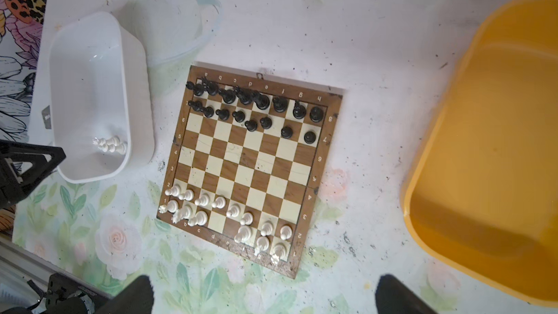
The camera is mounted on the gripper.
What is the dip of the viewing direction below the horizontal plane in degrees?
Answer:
76°
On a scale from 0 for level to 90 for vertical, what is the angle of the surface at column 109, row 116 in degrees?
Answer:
0°
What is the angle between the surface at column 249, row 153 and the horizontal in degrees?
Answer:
0°
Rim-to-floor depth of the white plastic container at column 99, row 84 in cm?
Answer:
6.2 centimeters
